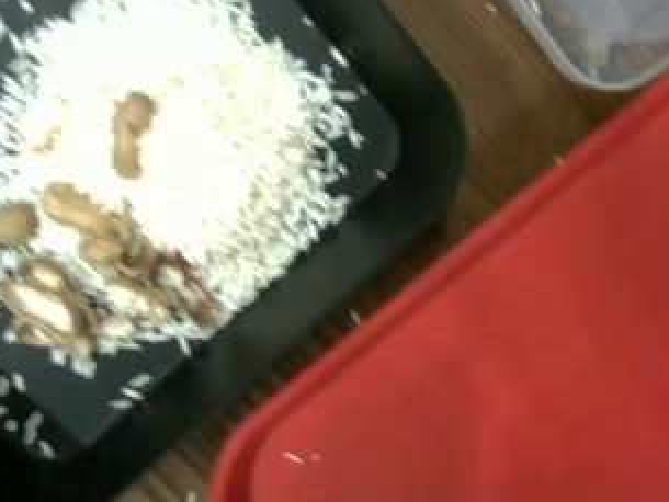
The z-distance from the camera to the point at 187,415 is 21.8 centimetres.
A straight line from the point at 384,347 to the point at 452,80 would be 9.3 centimetres long.
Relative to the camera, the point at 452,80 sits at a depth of 23.7 centimetres.
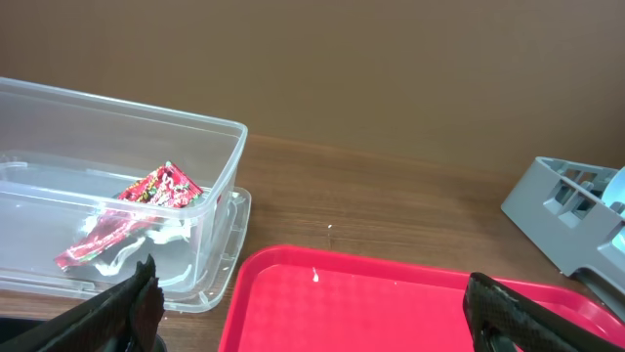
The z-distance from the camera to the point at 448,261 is 39.3 centimetres.
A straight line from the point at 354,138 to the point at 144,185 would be 41.5 centimetres long.
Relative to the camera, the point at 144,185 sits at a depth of 32.8 centimetres.
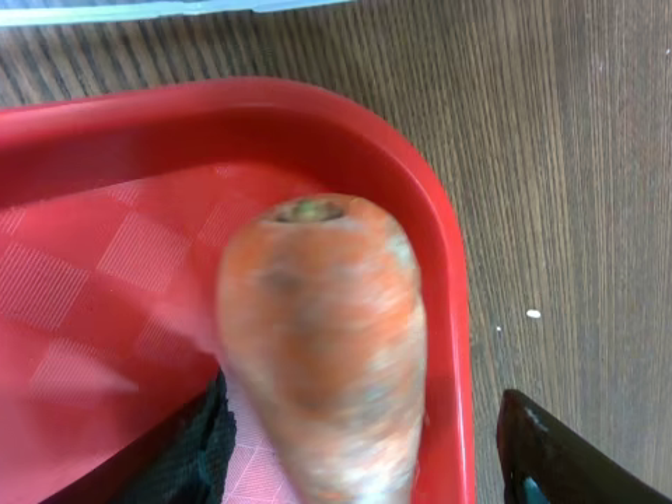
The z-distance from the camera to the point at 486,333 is 14.5 centimetres.
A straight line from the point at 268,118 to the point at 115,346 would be 5.3 centimetres long.
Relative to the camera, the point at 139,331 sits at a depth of 9.1 centimetres.
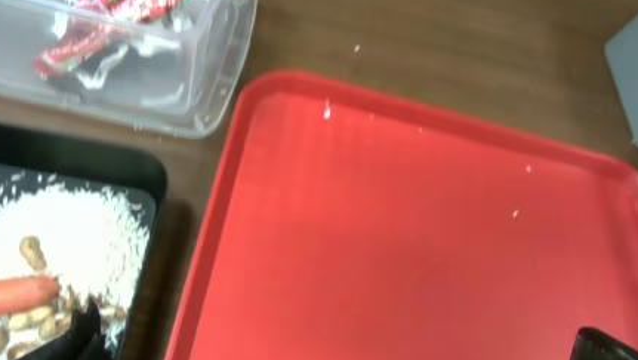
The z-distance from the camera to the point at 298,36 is 46.7 centimetres.
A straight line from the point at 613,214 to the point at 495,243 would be 14.1 centimetres long.
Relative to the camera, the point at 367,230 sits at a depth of 37.6 centimetres.
